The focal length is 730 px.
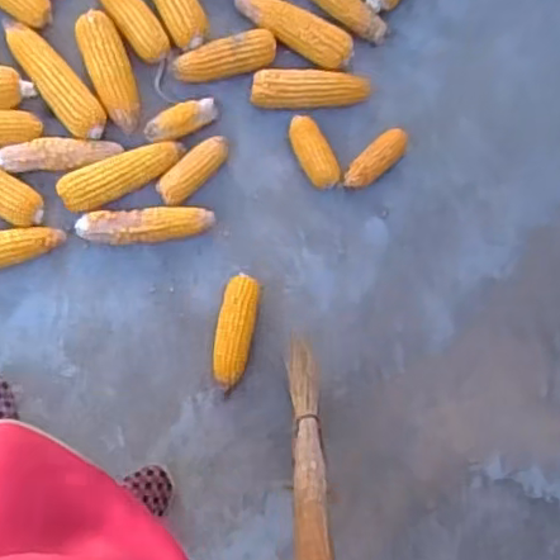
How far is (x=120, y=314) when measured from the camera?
116.4 cm

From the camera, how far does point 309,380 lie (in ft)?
3.411

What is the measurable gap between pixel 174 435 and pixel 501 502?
0.555 metres

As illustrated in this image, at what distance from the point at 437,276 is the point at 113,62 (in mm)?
635

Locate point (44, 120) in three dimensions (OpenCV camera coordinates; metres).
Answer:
(-0.394, -0.264, 1.205)

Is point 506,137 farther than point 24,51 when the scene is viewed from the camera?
Yes

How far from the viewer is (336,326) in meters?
1.230

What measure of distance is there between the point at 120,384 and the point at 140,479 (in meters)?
0.154

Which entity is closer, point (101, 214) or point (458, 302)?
point (101, 214)

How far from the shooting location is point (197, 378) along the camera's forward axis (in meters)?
1.192

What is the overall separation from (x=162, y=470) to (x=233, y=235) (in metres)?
0.399

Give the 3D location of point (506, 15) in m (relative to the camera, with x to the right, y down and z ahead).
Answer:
(0.359, -0.425, 1.280)

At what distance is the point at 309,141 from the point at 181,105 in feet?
0.694

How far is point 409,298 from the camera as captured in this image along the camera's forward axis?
1269 mm

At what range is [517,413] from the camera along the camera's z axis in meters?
1.268

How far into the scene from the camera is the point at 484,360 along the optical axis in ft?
4.156

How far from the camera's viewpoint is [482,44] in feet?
4.222

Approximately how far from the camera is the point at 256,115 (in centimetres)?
122.7

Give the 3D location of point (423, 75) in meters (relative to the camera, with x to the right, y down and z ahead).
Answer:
(0.239, -0.346, 1.322)

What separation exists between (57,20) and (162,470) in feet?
2.439
